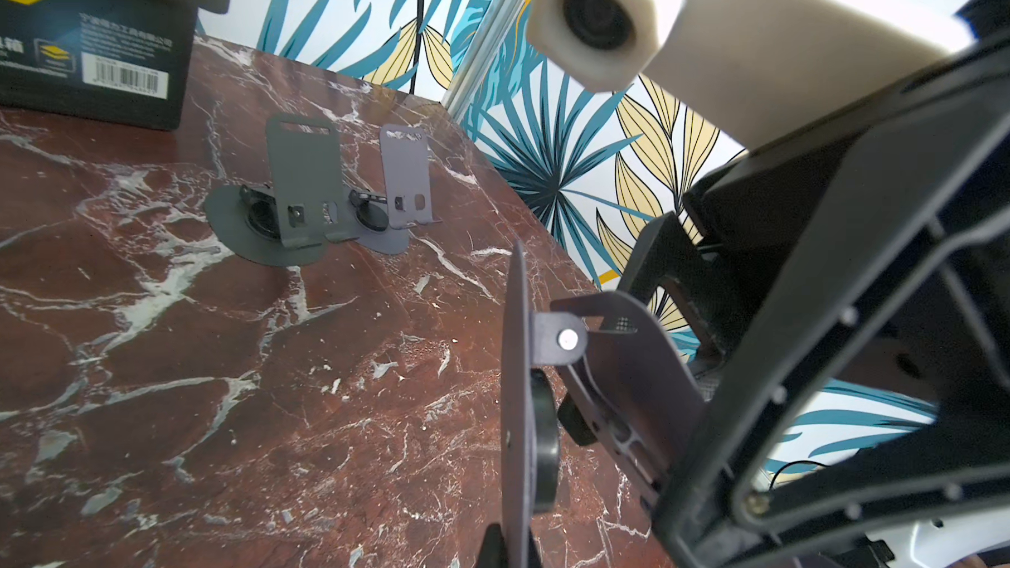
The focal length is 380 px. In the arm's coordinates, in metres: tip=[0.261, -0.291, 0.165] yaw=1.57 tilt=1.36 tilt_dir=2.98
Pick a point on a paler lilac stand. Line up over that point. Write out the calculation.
Paler lilac stand: pixel (404, 176)
Where the gripper would land: (506, 537)
Error right in the picture ≈ -0.054 m
Error up in the picture ≈ 0.307 m
Picture right, in the arm's axes = (cos(yaw), sin(yaw)) = (cos(1.57), sin(1.57)) = (0.001, 1.000)
Picture up, in the arm's axes = (-sin(yaw), cos(yaw)) = (-1.000, 0.001)
Move = error right × picture right + error up × picture up = -0.054 × (0.001, 1.000) + 0.307 × (-1.000, 0.001) = (-0.307, -0.054) m
Goal = tip + move = (0.261, -0.291) + (-0.307, -0.054) = (-0.046, -0.345) m
Distance to move = √((-0.307)² + (-0.054)²) = 0.312 m
Lined up already (within 0.02 m)? 0.312 ≥ 0.02, so no
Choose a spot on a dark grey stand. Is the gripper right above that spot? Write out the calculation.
Dark grey stand: pixel (302, 183)
Where the gripper would land: (506, 537)
Error right in the picture ≈ -0.113 m
Error up in the picture ≈ 0.227 m
Picture right, in the arm's axes = (cos(yaw), sin(yaw)) = (cos(1.57), sin(1.57)) = (0.001, 1.000)
Picture up, in the arm's axes = (-sin(yaw), cos(yaw)) = (-1.000, 0.001)
Move = error right × picture right + error up × picture up = -0.113 × (0.001, 1.000) + 0.227 × (-1.000, 0.001) = (-0.227, -0.113) m
Goal = tip + move = (0.261, -0.291) + (-0.227, -0.113) = (0.034, -0.404) m
Distance to move = √((-0.227)² + (-0.113)²) = 0.254 m
Lined up (within 0.02 m)? 0.254 ≥ 0.02, so no
